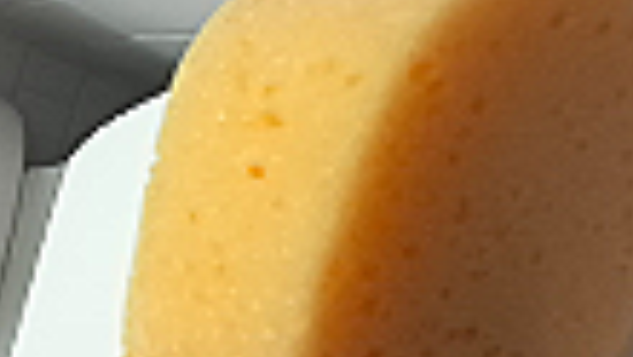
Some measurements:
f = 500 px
Prompt: Estimate the camera's range to the spot at (2,336). [centimeters]
Response: 40.4 cm

Prompt: Depth estimate for the spot at (71,256), please. [centimeters]
Response: 30.1 cm

Prompt: How far away from the viewer does the spot at (37,325) sit (centimeters)?
Response: 30.4 cm

Prompt: From the spot at (94,302), how far is the spot at (83,192) (centimeters)?
Response: 7.5 cm

Prompt: How much distance lies between the spot at (37,325) and the spot at (43,146), point to point (centimeters)?
Response: 35.7 cm

